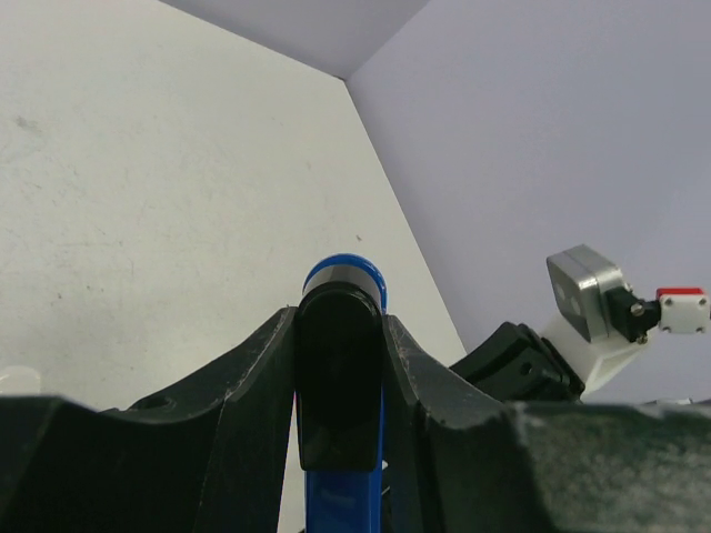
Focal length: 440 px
camera-to-pixel x=613, y=218 distance: 69.4cm
camera range to pixel x=329, y=431: 13.3cm
depth at pixel x=86, y=201: 40.7cm
camera-to-pixel x=146, y=170 distance: 47.1cm
more remote of pixel x=351, y=251 and pixel x=48, y=166: Pixel x=351, y=251
pixel x=329, y=431 ↔ pixel x=351, y=251 distance: 55.7cm
